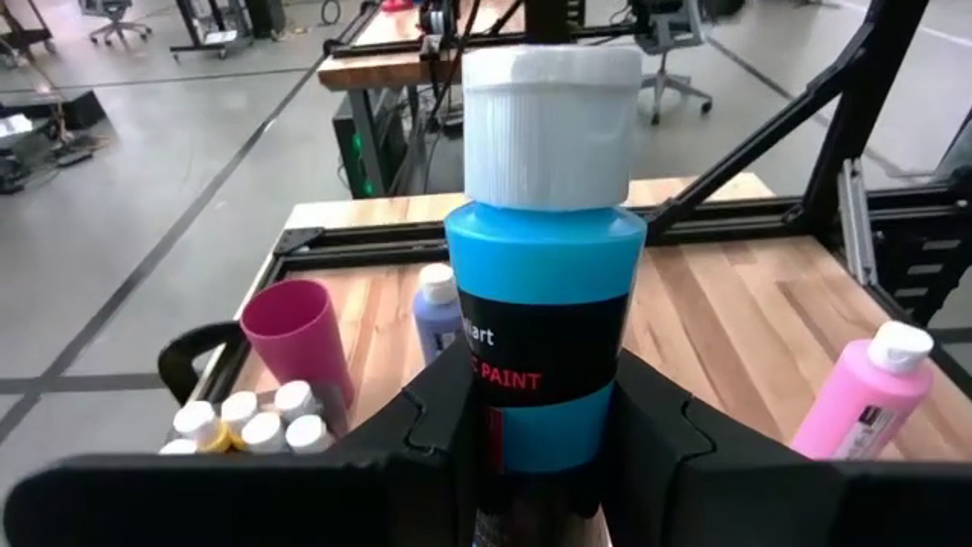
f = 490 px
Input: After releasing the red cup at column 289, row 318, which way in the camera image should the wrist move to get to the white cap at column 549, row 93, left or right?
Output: Right
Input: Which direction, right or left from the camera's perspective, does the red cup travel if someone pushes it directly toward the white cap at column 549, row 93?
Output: Right
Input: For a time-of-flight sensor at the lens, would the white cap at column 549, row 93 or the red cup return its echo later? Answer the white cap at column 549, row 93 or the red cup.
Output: The red cup
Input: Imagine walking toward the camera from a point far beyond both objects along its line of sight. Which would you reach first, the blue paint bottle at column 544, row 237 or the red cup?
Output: The red cup
